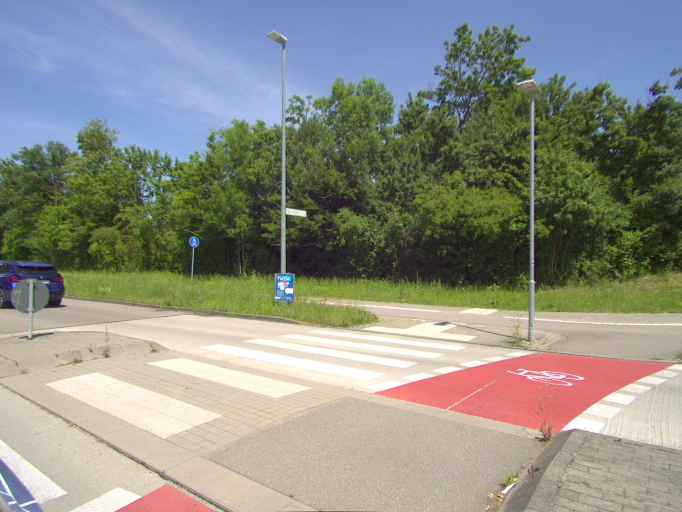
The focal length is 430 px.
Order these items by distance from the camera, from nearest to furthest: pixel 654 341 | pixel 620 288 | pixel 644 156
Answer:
pixel 654 341
pixel 620 288
pixel 644 156

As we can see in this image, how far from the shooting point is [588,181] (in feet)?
58.2

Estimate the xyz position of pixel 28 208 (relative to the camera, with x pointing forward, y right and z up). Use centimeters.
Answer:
(5529, -4132, 604)

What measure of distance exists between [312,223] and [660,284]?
1551 centimetres

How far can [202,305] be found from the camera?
585 inches

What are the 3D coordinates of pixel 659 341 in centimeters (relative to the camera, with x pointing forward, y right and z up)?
(872, 640, -166)

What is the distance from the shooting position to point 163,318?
12829 mm

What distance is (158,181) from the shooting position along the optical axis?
45.7m

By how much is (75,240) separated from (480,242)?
39.8 metres

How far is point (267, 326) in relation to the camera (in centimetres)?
1127

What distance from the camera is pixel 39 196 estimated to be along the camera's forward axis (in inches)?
2153

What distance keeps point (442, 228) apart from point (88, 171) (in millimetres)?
42087

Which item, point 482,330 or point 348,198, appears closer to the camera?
point 482,330

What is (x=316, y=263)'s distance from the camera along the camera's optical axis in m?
25.6

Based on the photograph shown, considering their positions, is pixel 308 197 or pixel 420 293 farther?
pixel 308 197

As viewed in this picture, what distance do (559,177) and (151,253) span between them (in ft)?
107

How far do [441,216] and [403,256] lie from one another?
3.71 metres

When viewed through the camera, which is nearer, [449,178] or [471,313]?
[471,313]

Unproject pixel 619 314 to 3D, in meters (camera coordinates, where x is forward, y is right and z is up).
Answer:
(12.78, 8.22, -1.68)

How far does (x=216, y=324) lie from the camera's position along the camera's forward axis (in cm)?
1153

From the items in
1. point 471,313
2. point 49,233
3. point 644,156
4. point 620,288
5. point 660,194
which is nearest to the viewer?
point 471,313

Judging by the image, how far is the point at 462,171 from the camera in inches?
893

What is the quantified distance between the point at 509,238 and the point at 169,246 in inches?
1061
